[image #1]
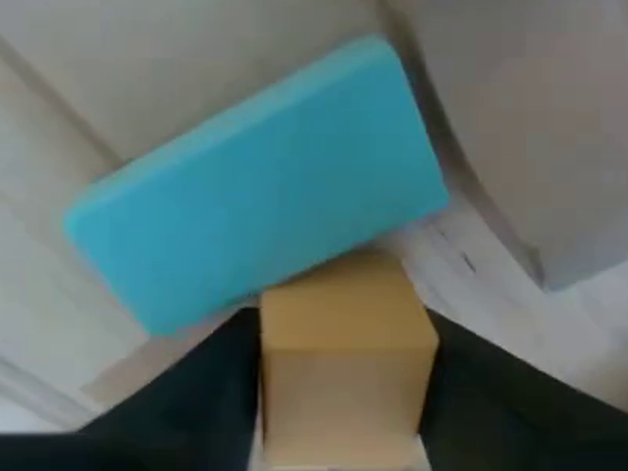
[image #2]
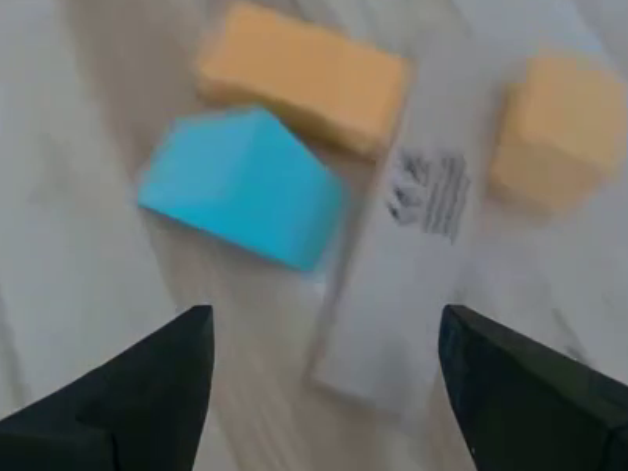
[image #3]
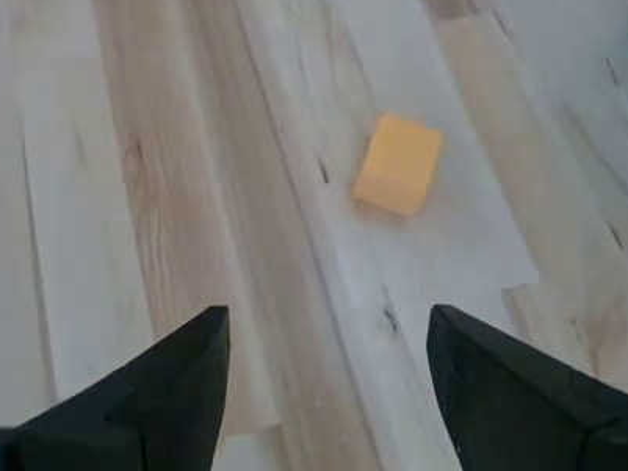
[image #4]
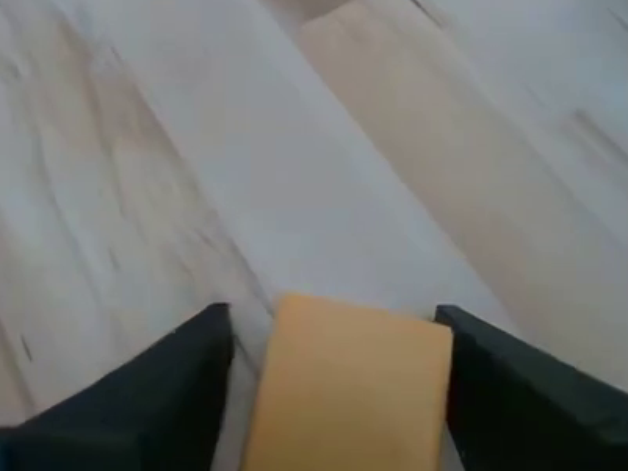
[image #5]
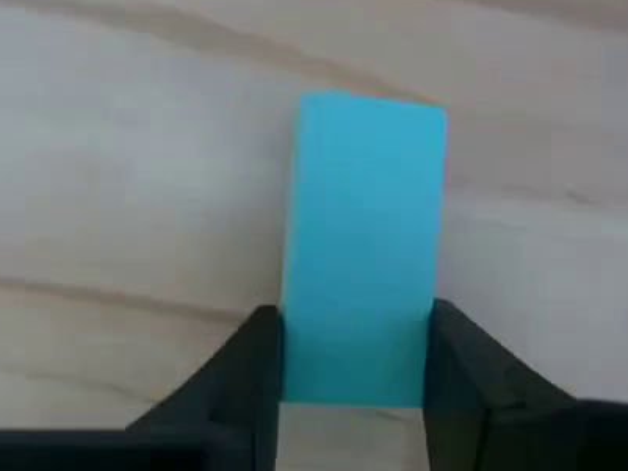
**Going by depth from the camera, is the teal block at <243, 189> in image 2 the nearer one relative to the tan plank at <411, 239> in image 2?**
yes

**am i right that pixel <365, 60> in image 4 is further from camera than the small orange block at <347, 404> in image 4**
yes

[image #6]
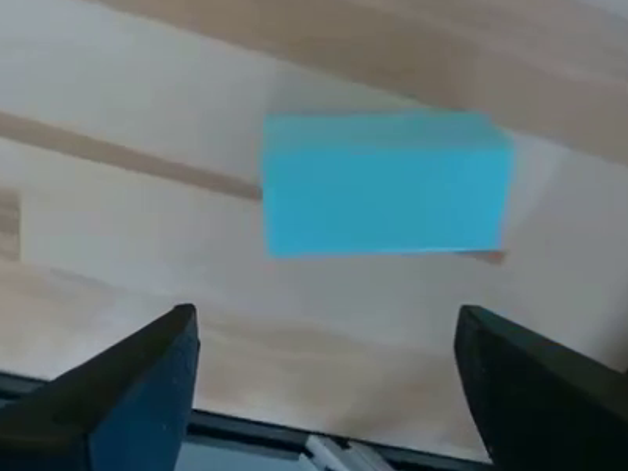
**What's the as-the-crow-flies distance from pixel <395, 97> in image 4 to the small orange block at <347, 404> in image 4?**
Approximately 8.4 cm.

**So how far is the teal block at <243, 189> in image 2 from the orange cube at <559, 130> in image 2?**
It comes to 8.5 cm.

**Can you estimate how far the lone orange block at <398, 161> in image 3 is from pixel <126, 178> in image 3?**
Looks like 12.6 cm.

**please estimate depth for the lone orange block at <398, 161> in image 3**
Roughly 21.6 cm.

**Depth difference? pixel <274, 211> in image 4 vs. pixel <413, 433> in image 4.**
Just about 4.1 cm.

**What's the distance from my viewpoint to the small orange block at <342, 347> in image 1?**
It's roughly 8.0 cm from the lens.

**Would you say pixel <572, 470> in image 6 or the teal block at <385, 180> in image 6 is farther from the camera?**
The teal block at <385, 180> in image 6, by depth.

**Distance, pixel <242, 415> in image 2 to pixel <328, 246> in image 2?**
The distance is about 5.3 cm.

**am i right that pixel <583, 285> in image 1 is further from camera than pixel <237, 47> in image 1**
yes

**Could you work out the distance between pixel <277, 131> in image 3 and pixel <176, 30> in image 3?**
Around 8.2 cm.

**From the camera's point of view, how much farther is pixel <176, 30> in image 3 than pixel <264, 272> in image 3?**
Roughly 4.2 cm.

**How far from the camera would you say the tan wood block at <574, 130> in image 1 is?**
9.4 cm, roughly.

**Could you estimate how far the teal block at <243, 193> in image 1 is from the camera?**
I'd estimate 7.6 cm.

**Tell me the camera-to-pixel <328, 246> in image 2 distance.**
Looks like 15.0 cm.

